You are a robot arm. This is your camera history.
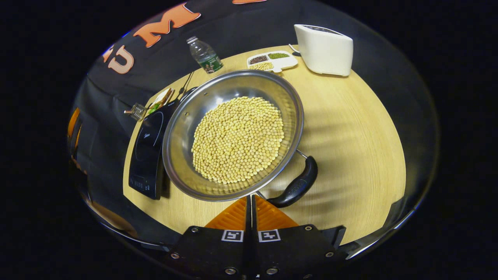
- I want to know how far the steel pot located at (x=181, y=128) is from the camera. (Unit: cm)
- 25.2 cm
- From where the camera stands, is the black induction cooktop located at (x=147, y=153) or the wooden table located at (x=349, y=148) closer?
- the wooden table
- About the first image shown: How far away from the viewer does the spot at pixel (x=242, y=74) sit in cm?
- 21.4 cm
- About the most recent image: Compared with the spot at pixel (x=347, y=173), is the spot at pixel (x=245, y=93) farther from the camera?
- yes
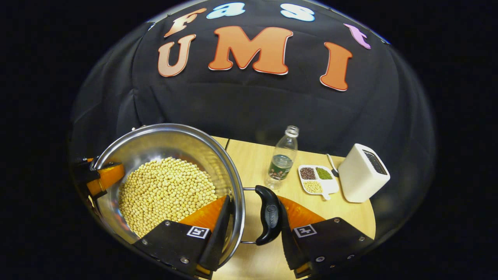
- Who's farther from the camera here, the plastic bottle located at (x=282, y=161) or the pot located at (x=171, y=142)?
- the plastic bottle
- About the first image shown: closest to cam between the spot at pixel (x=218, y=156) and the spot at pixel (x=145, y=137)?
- the spot at pixel (x=218, y=156)
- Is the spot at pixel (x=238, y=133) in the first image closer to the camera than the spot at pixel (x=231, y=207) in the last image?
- no
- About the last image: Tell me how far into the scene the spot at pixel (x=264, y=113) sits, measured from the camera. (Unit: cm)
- 58.5 cm
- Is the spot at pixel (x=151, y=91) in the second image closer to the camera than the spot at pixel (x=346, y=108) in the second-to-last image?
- no
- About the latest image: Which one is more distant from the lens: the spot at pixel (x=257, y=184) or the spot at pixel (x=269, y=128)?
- the spot at pixel (x=269, y=128)
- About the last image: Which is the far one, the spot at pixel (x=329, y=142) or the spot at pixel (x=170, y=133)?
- the spot at pixel (x=329, y=142)
